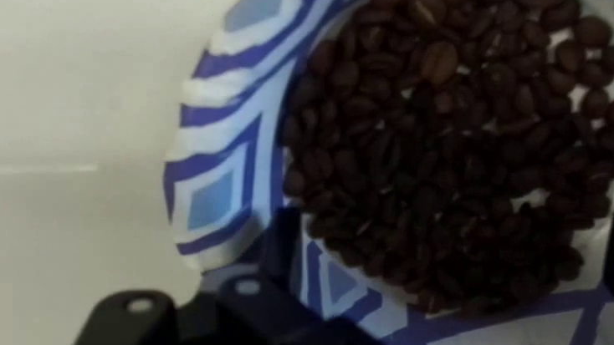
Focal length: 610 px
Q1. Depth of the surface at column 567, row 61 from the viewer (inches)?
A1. 6.2

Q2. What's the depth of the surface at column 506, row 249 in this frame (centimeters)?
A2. 18.2

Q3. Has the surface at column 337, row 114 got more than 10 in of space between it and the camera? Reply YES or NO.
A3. NO

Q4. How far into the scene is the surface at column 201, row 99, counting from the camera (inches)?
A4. 5.2

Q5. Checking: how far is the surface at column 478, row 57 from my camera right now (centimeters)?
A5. 15.6

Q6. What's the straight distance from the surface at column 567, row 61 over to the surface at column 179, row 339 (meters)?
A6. 0.117

